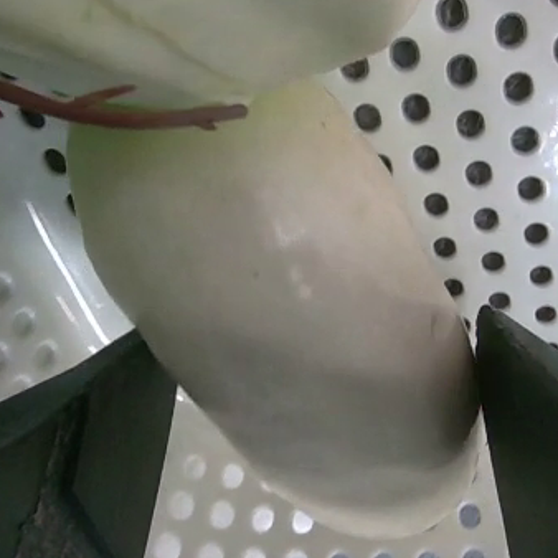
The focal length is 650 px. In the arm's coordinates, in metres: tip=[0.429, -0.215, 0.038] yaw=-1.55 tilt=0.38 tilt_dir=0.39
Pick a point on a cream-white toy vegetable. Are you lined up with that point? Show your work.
Cream-white toy vegetable: at (291, 326)
Where the gripper would land: (327, 325)
Offset right in the image ≈ 0.002 m
Offset up in the image ≈ 0.032 m
Image right, in the arm's axes = (cos(yaw), sin(yaw)) = (cos(-1.55), sin(-1.55)) = (0.021, -1.000)
Image up, in the arm's axes = (-sin(yaw), cos(yaw)) = (1.000, 0.021)
Move = offset right * image right + offset up * image up = 0.002 * (0.021, -1.000) + 0.032 * (1.000, 0.021) = (0.032, -0.001) m
Target = tip + move = (0.429, -0.215) + (0.032, -0.001) = (0.461, -0.216) m
Length of the move = sqrt(0.032^2 + (-0.001)^2) = 0.032 m
Lined up (within 0.02 m)? 0.032 >= 0.02, so no
